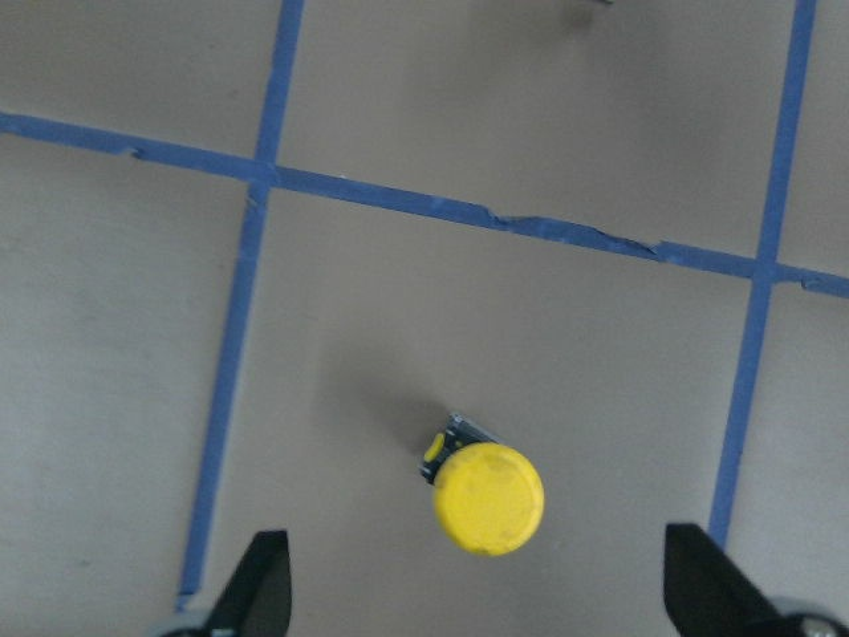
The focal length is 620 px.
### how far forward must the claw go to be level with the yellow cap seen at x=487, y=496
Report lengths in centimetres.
5.5

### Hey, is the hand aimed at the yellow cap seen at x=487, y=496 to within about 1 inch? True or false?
true

